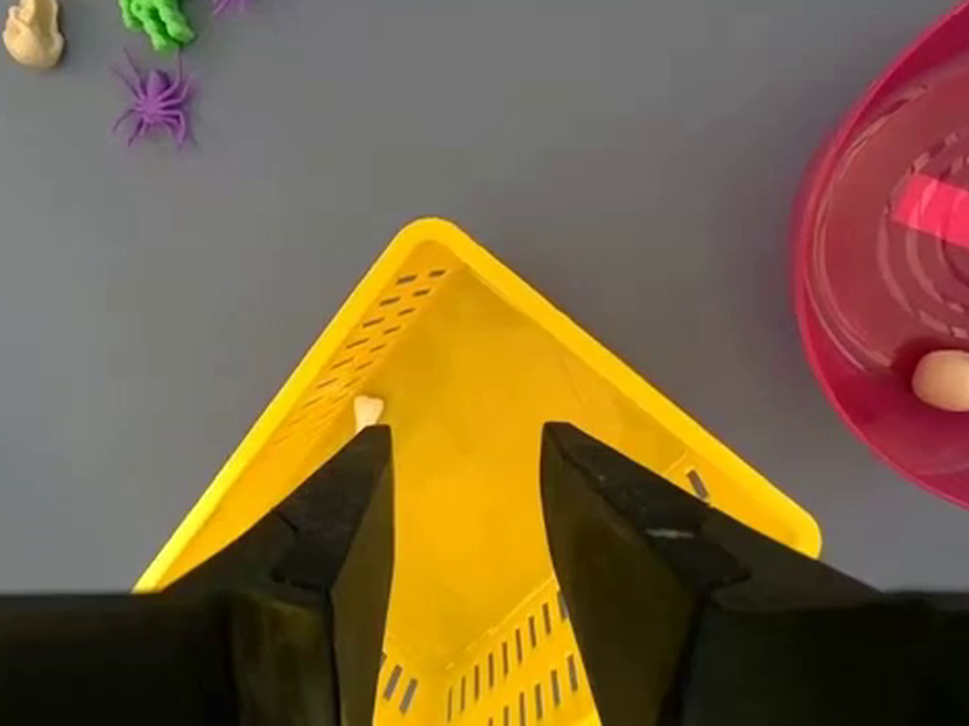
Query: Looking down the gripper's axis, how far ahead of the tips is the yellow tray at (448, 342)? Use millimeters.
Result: Estimated 98 millimeters.
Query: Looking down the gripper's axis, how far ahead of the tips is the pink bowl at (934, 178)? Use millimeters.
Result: Estimated 73 millimeters.
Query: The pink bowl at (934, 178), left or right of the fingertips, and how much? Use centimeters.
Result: I'd say 12.0 centimeters right.
